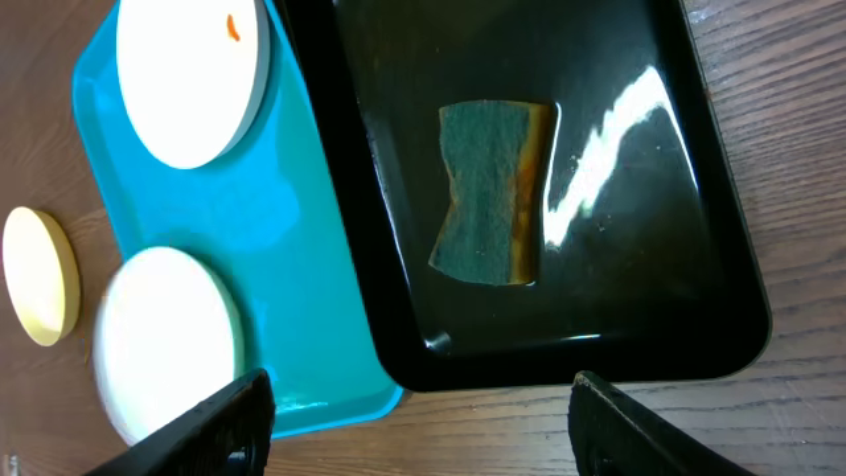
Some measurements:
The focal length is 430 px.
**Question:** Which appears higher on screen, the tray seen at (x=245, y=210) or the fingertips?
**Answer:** the tray seen at (x=245, y=210)

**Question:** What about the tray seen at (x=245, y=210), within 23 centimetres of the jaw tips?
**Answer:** no

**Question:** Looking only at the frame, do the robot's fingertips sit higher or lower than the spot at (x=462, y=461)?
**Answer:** higher

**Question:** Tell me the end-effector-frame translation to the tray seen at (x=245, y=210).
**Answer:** 14.6 centimetres left; 5.7 centimetres down; 25.9 centimetres forward

